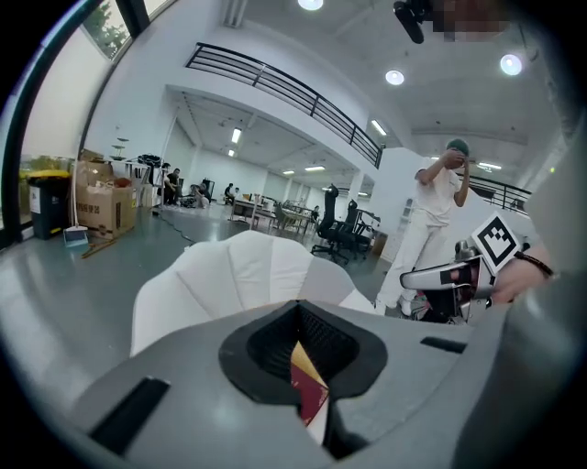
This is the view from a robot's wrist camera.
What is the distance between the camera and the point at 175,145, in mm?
3267
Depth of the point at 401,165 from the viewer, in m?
3.653
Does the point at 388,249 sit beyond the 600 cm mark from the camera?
no
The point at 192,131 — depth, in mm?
3878
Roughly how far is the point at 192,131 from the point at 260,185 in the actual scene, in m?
4.222
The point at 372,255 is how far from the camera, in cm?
357.0
